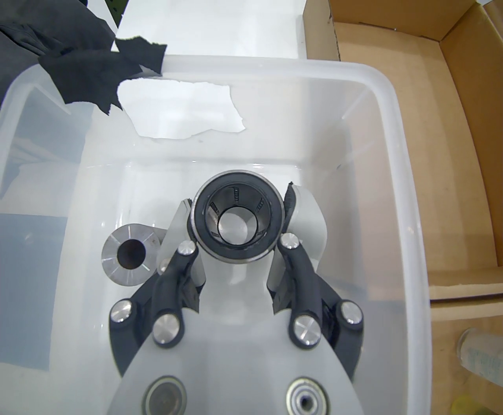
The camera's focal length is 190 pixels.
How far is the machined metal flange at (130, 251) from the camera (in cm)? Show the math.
Actual size ~ 3.8 cm
Edge pixels: (122, 285), (138, 223)
Size in pixels = sqrt((138 - 122)**2 + (285 - 223)**2) = 64 px
Depth = focal length * actual size / size in pixels = 190 * 3.8 / 64 = 11.3 cm
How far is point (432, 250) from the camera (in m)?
0.166
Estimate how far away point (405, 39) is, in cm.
22.5
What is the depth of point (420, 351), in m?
0.064
